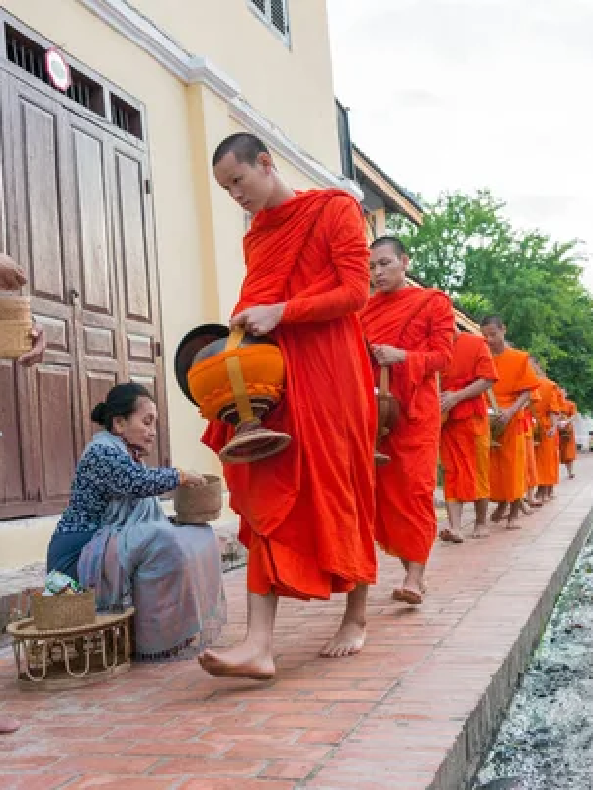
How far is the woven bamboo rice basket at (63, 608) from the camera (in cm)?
329.4
